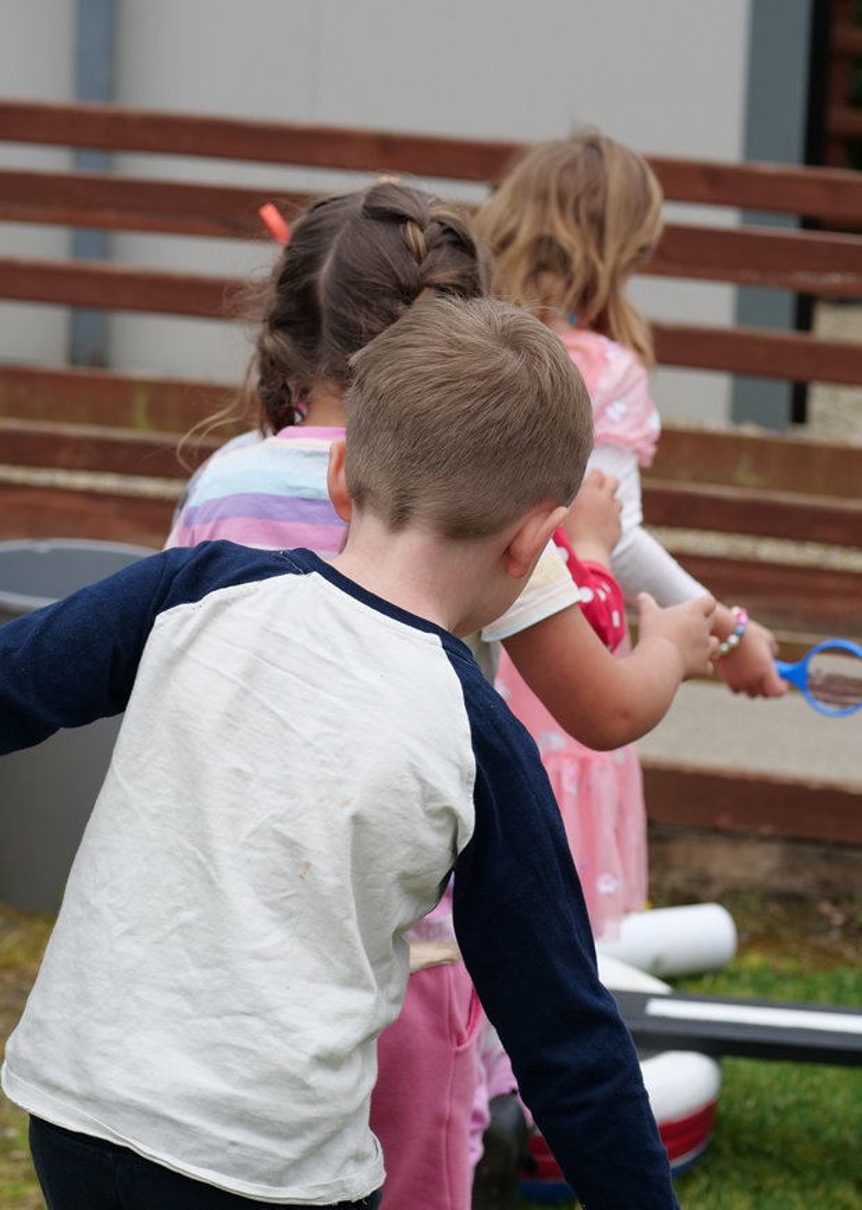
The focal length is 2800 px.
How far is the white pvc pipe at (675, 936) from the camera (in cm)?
639.8
